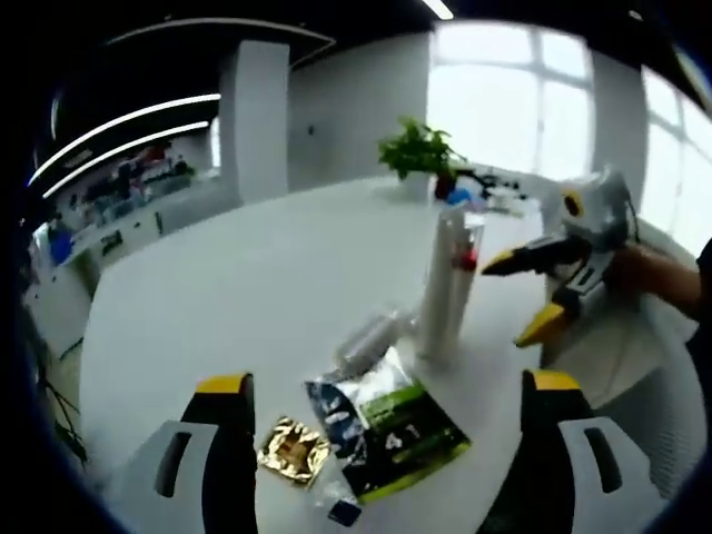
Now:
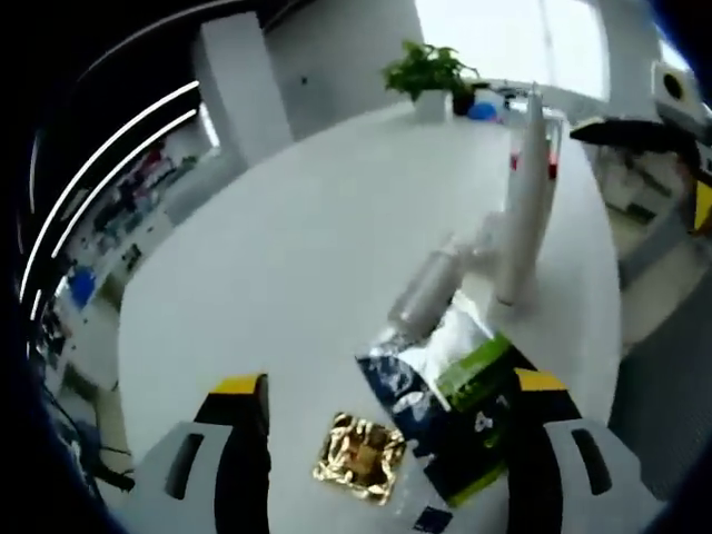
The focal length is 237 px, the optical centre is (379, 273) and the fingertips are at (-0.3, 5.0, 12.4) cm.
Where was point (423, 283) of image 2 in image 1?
[366, 336]
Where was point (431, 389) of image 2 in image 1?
[356, 412]
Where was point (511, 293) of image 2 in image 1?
[427, 352]
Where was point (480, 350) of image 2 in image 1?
[399, 391]
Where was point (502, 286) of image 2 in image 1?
[421, 347]
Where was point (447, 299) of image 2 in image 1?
[382, 352]
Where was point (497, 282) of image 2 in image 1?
[417, 344]
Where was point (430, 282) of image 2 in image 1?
[370, 336]
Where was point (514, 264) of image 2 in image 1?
[429, 333]
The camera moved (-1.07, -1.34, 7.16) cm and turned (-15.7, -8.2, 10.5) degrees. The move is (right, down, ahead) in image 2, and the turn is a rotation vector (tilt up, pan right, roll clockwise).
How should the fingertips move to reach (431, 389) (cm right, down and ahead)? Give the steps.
Match in image 1: (356, 412)
Lens distortion: too large to triangulate
Estimated depth ≈ 16.2 cm
Right of the camera ≈ 3.9 cm
Down from the camera ≈ 8.8 cm
From the fingertips = (right, down, depth) − fingertips = (3.9, 8.8, 16.2) − (-0.3, 5.0, 12.4) = (4.2, 3.8, 3.8) cm
If I closed now, would that point be between the fingertips? no
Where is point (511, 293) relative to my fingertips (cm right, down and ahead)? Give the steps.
Match in image 1: (427, 352)
Lens distortion: too large to triangulate
Estimated depth ≈ 15.5 cm
Right of the camera ≈ 9.7 cm
Down from the camera ≈ 1.4 cm
From the fingertips = (right, down, depth) − fingertips = (9.7, 1.4, 15.5) − (-0.3, 5.0, 12.4) = (10.0, -3.6, 3.1) cm
If I closed now, would that point be between the fingertips? no
